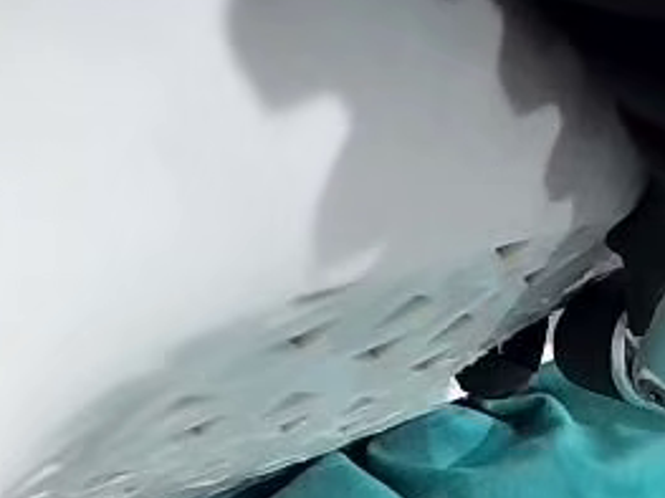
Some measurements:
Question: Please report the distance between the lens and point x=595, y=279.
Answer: 3.6 in, roughly.

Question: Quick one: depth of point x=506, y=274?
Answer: I'd say 2.9 in.

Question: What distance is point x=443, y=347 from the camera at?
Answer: It's roughly 3.6 in from the lens.

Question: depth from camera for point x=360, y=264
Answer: Estimated at 2.3 in.

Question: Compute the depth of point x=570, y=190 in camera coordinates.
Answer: Maybe 2.6 in.

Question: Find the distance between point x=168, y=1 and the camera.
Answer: 2.0 in.

